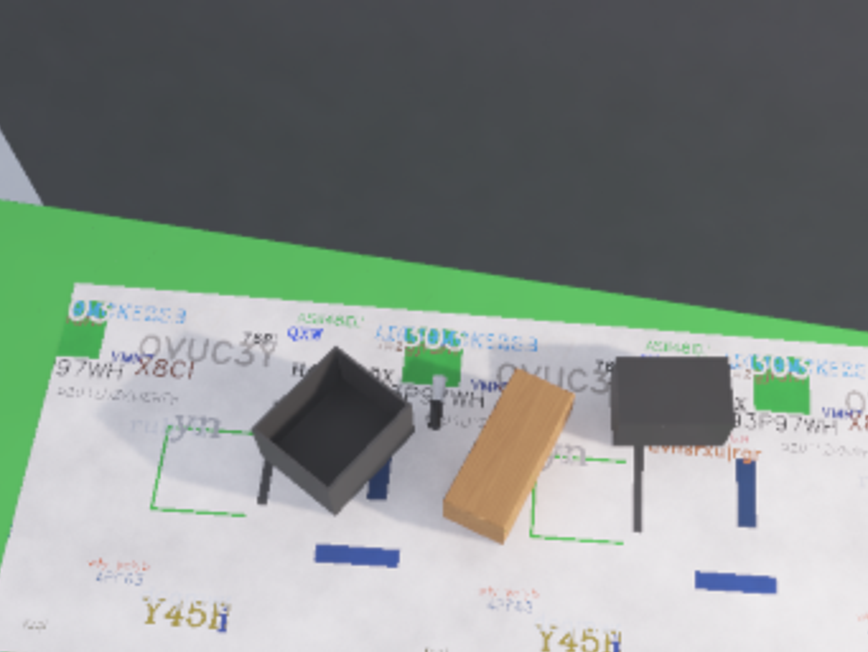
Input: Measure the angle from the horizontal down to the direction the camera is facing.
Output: roughly 61 deg
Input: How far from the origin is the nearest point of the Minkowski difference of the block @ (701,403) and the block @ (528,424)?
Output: roughly 1.3 inches
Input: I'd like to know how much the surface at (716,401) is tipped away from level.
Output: roughly 0 deg
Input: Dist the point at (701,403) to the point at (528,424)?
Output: roughly 5.3 inches
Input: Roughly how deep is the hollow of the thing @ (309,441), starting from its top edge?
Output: roughly 2.0 inches
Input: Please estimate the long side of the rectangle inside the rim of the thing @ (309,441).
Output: roughly 3.4 inches
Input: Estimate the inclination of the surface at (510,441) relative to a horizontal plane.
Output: roughly 0 deg
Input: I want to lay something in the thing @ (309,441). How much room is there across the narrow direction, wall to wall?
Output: roughly 2.8 inches
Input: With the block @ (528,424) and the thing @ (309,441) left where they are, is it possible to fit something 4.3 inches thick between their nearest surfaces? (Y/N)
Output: N
